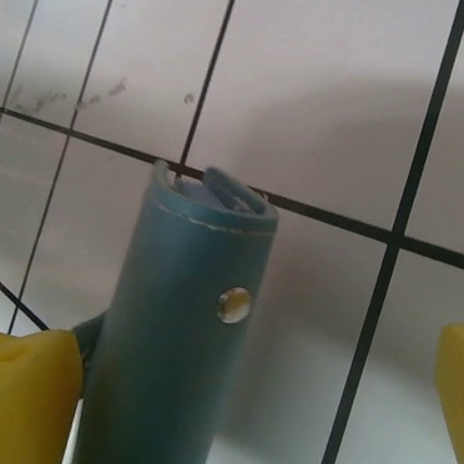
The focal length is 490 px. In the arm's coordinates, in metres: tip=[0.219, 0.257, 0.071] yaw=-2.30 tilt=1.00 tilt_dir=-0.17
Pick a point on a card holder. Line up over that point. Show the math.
Card holder: at (177, 327)
Spot straight below the gripper: (257, 353)
Error right in the picture ≈ -0.003 m
Error up in the picture ≈ 0.005 m
Picture right, in the arm's axes = (cos(yaw), sin(yaw)) = (cos(-2.30), sin(-2.30)) = (-0.666, -0.746)
Picture up, in the arm's axes = (-sin(yaw), cos(yaw)) = (0.746, -0.666)
Move = error right * picture right + error up * picture up = -0.003 * (-0.666, -0.746) + 0.005 * (0.746, -0.666) = (0.006, -0.001) m
Goal = tip + move = (0.219, 0.257) + (0.006, -0.001) = (0.225, 0.256) m
Distance to move = sqrt(0.006^2 + (-0.001)^2) = 0.006 m
Already lined up (within 0.02 m)? 0.006 < 0.02, so yes
